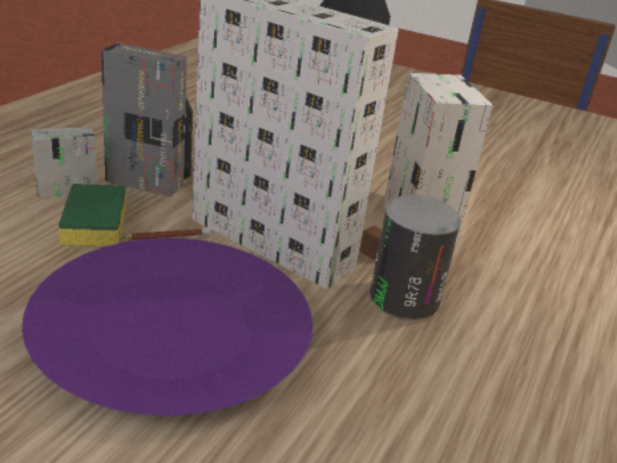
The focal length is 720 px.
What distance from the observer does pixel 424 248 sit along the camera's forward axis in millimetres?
689

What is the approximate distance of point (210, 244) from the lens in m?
0.79

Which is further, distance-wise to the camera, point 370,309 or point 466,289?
point 466,289

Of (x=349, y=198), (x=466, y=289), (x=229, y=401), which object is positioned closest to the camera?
(x=229, y=401)

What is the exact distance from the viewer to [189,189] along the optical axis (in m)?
0.93

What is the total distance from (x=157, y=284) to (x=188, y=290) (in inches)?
1.30

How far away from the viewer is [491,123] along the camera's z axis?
4.150 feet

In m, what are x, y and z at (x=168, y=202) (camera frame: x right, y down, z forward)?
(-0.175, -0.036, 0.891)

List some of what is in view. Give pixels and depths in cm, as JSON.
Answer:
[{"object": "pencil", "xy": [168, 233], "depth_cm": 81.8}, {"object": "sponge", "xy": [93, 216], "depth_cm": 78.9}, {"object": "box", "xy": [287, 127], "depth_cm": 72.1}, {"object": "plate", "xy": [166, 326], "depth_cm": 67.7}]

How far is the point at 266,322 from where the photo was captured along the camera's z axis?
0.69 meters

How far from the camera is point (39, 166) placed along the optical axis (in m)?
0.84

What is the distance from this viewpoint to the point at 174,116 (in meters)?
0.85

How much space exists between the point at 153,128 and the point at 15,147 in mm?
245

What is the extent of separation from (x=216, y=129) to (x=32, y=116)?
433 mm

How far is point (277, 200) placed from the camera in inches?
30.12

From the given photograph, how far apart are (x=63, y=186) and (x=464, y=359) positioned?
51.3cm

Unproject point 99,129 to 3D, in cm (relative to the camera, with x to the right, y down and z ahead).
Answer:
(-31.1, -15.1, 105.7)

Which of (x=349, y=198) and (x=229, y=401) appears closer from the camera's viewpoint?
(x=229, y=401)
